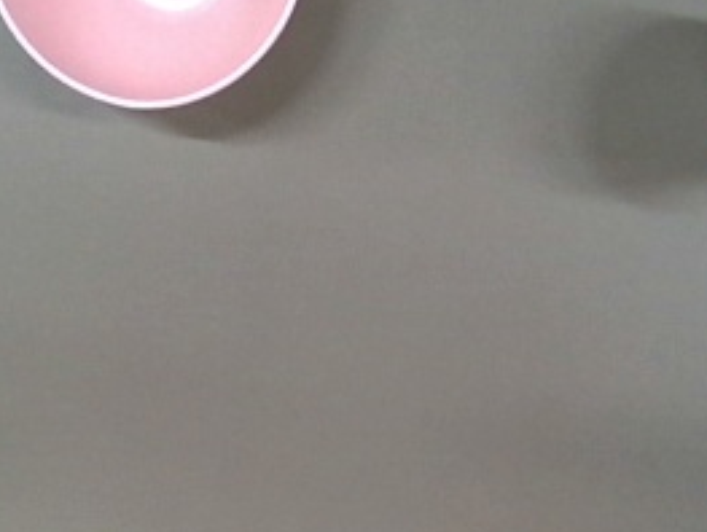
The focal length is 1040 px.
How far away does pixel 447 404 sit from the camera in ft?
1.67

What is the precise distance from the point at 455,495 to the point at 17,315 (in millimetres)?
235

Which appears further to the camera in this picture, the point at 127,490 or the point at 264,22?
the point at 127,490

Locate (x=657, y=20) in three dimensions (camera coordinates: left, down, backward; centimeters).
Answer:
(-13.7, -10.9, -49.1)

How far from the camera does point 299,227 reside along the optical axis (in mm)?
503

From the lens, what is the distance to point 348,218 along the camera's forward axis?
50.2cm

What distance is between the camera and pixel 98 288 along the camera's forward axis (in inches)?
20.02

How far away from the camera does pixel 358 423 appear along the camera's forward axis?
0.51 meters

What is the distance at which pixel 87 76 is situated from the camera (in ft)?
1.53

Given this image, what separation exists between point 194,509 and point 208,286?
0.11m

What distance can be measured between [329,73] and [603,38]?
0.13 meters

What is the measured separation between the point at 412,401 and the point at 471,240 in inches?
3.27

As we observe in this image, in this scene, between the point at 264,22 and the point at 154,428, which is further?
the point at 154,428

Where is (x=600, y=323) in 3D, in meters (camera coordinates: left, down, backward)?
(-0.118, 0.029, -0.503)

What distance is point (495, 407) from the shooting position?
508mm

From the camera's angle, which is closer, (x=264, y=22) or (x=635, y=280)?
(x=264, y=22)

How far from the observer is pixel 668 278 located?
501mm

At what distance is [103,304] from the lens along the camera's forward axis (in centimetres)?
50.9

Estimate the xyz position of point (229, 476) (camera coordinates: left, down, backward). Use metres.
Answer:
(0.062, 0.107, -0.515)

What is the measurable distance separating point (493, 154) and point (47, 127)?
8.32 inches

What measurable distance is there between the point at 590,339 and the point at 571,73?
12.4cm
